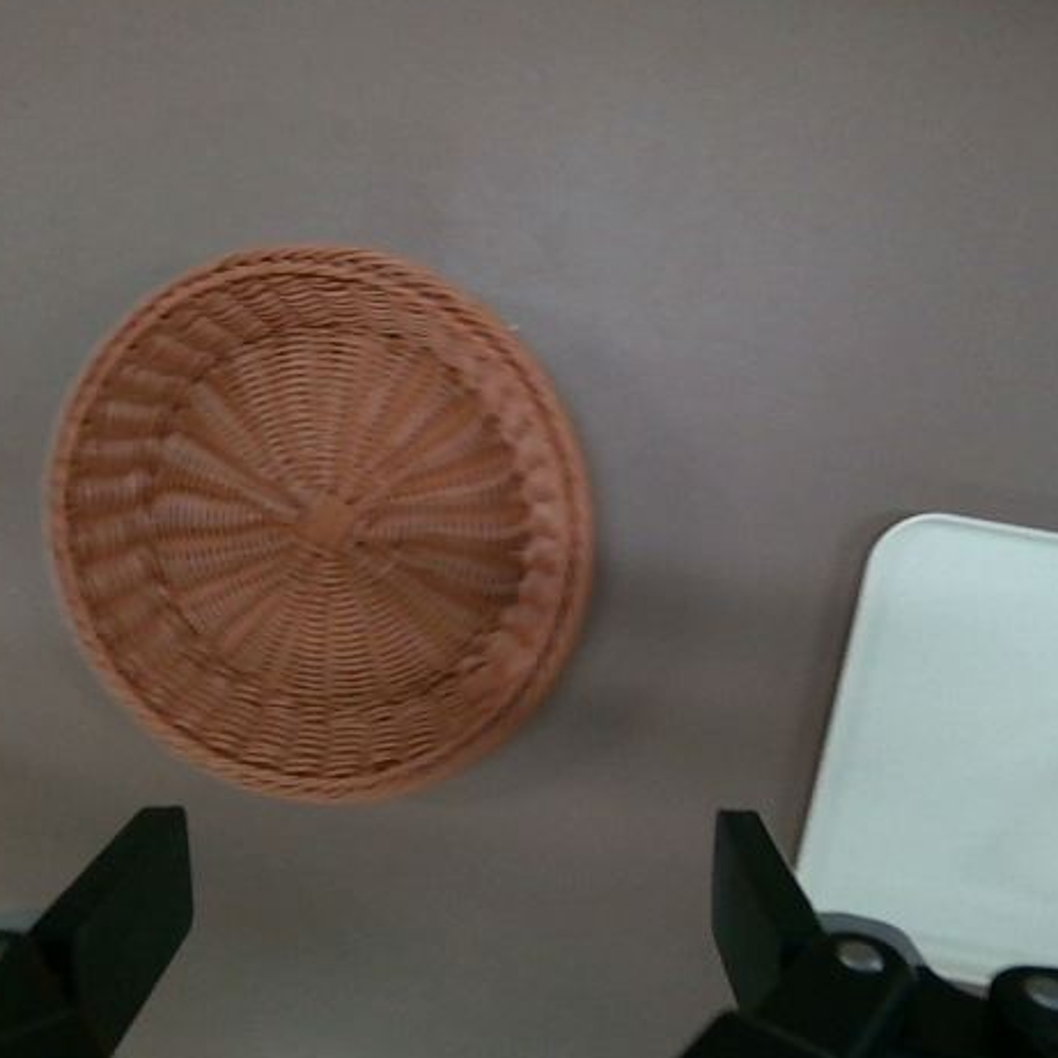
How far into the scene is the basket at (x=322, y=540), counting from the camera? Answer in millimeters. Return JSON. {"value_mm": 505}
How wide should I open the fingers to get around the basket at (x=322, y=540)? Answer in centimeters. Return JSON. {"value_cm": 28.9}
